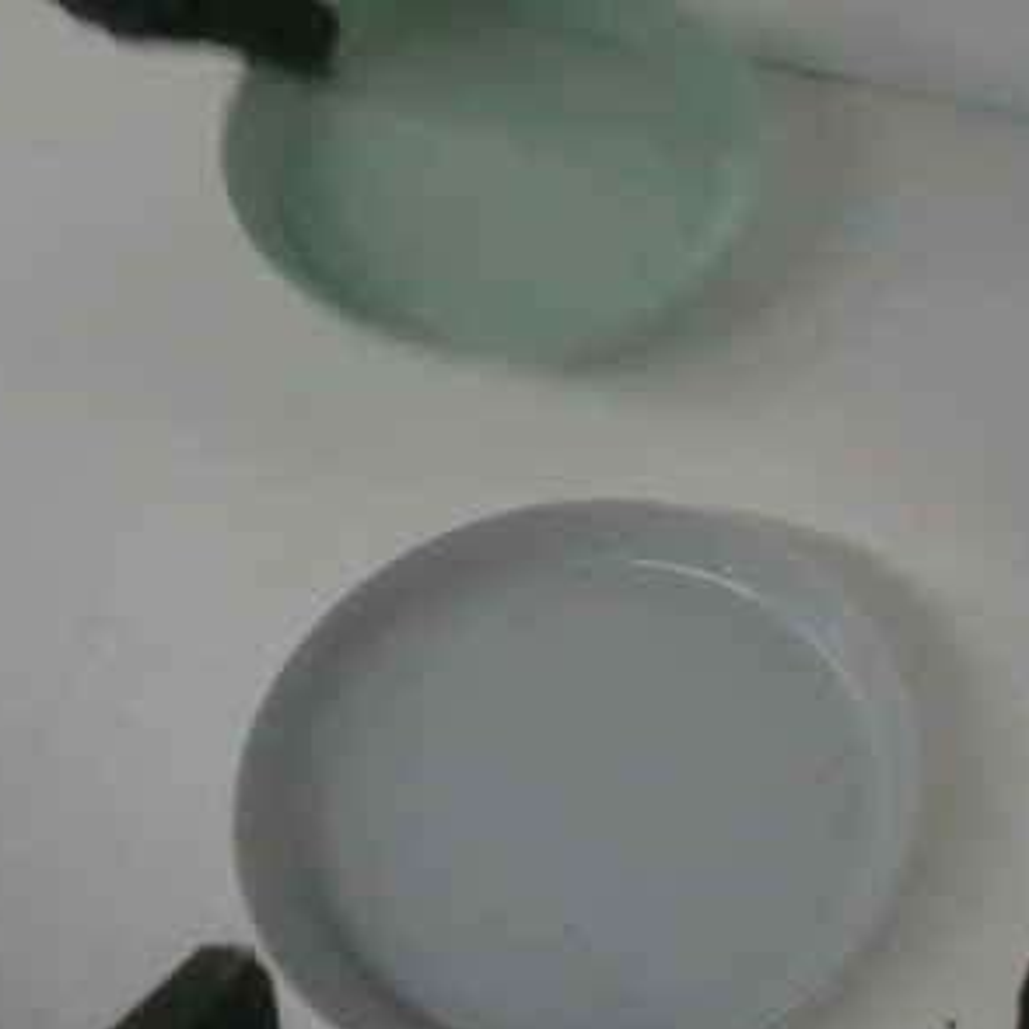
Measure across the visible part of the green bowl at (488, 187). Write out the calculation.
Actual size ≈ 18.8 cm
Opposite edges: (229, 182), (757, 182)
Size in pixels = 757 - 229 = 528 px
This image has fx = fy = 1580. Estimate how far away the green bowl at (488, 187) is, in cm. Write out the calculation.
Distance from the camera = focal length * actual size / size in pixels = 1580 * 18.8 / 528 = 56.3 cm
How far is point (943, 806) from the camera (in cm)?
43.7
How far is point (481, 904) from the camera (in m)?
0.43
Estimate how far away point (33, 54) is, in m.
0.75
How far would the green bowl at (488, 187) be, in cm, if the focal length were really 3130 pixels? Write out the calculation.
Distance from the camera = focal length * actual size / size in pixels = 3130 * 18.8 / 528 = 111.4 cm
